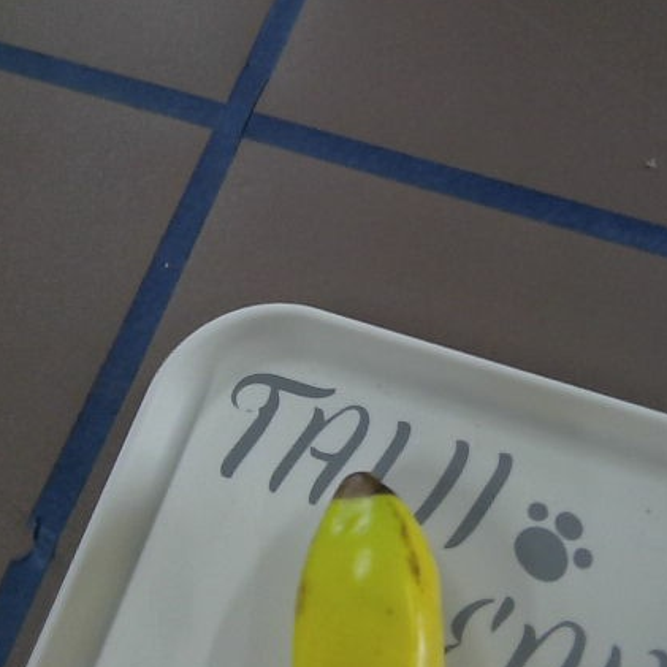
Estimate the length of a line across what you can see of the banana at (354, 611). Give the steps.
Physical size ≈ 3.2 cm
Edge pixels: (297, 611), (441, 611)
Size in the image = 441 − 297 = 144 px
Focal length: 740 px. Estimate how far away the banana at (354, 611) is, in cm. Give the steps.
Distance from the camera = focal length × physical size ÷ size in the image = 740 × 3.2 ÷ 144 = 16.4 cm
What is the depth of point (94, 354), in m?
0.209
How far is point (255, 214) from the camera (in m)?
0.221
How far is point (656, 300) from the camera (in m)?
0.211
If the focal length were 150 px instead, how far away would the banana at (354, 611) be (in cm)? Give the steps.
Distance from the camera = focal length × physical size ÷ size in the image = 150 × 3.2 ÷ 144 = 3.3 cm
